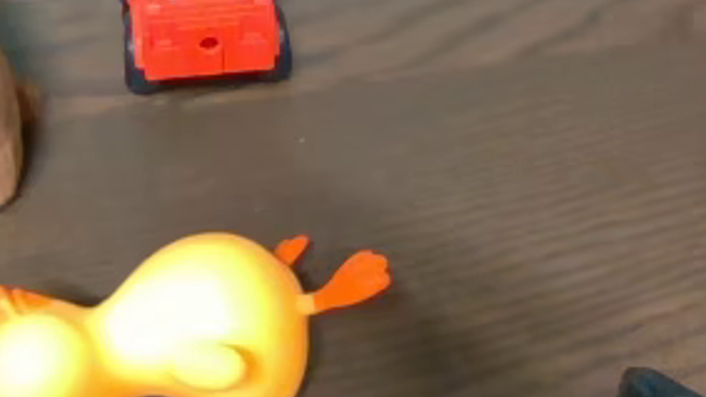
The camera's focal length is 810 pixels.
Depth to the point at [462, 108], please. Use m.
0.331 m.
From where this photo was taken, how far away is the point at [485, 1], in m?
0.379 m.
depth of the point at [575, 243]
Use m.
0.294 m.
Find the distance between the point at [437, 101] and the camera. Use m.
0.332 m.
